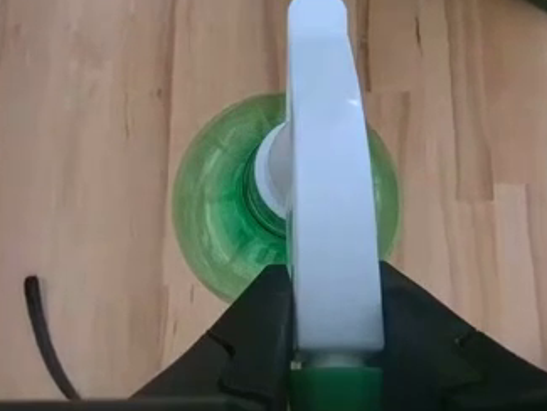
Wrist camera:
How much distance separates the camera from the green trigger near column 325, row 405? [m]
0.080 meters, roughly.

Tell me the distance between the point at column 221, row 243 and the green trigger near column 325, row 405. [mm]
About 108 millimeters apart.

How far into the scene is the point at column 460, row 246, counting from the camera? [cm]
37.8 centimeters or so.

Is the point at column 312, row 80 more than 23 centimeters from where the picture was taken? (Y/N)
N.

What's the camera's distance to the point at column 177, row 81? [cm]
Its depth is about 40.2 centimeters.

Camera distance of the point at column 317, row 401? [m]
Around 0.080 meters.

